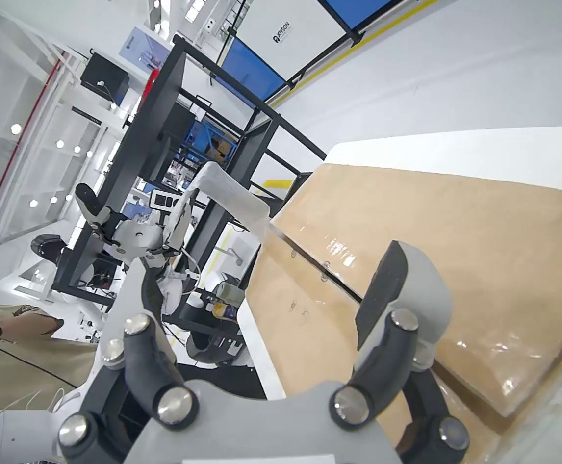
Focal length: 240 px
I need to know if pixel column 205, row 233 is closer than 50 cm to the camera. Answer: no
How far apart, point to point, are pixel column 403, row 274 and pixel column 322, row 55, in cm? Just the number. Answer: 345.0
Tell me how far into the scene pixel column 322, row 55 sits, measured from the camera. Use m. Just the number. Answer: 2.775
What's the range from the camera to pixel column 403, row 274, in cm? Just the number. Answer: 8.2
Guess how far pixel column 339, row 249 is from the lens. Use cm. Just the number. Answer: 25.1
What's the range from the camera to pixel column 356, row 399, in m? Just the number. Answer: 0.059
